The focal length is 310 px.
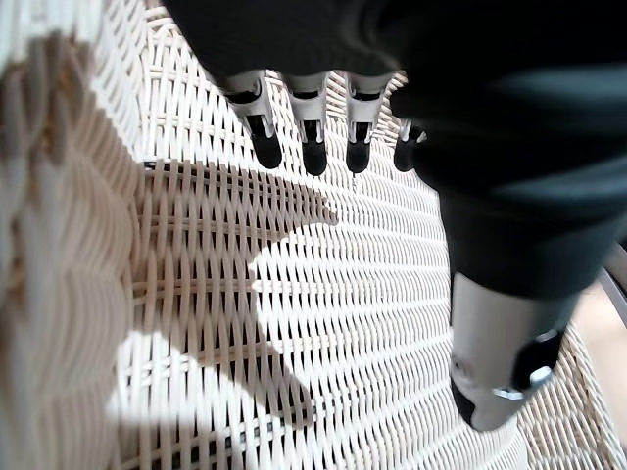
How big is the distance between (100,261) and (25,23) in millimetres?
65

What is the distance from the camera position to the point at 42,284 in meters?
0.064

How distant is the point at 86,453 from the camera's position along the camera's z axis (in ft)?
0.248

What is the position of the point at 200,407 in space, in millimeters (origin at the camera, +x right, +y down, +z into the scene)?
(-44, 57, 112)

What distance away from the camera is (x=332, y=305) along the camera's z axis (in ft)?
0.571

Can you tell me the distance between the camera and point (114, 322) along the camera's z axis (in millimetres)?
95

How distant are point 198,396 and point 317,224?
4.51 inches

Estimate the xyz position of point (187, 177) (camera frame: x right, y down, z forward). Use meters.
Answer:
(-0.063, -0.035, 0.144)

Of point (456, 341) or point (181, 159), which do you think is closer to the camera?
point (456, 341)

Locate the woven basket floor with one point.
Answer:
(293, 323)

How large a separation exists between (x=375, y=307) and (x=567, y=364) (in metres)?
0.200

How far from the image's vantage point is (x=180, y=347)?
11.4cm

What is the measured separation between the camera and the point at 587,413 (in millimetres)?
250

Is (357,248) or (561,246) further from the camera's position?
(357,248)

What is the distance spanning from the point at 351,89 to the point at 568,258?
90 millimetres

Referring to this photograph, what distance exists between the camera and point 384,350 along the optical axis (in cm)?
18.9

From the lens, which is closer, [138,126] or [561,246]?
[561,246]

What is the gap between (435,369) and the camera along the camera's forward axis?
213 mm
